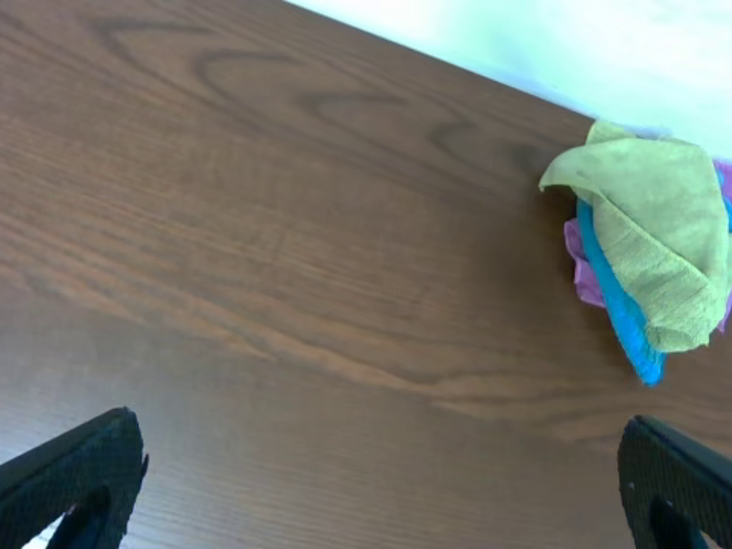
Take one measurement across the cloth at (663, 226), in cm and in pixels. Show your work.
Actual size ≈ 23.3 cm
Edges: (593, 127), (724, 312)
Apparent size = sqrt((724 - 593)^2 + (312 - 127)^2) = 227 px
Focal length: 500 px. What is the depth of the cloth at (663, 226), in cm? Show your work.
Depth = focal length * actual size / apparent size = 500 * 23.3 / 227 = 51.3 cm
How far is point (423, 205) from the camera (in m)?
0.481
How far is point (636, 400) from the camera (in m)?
0.478
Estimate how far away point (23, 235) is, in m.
0.396
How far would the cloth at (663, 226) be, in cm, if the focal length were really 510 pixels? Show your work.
Depth = focal length * actual size / apparent size = 510 * 23.3 / 227 = 52.3 cm
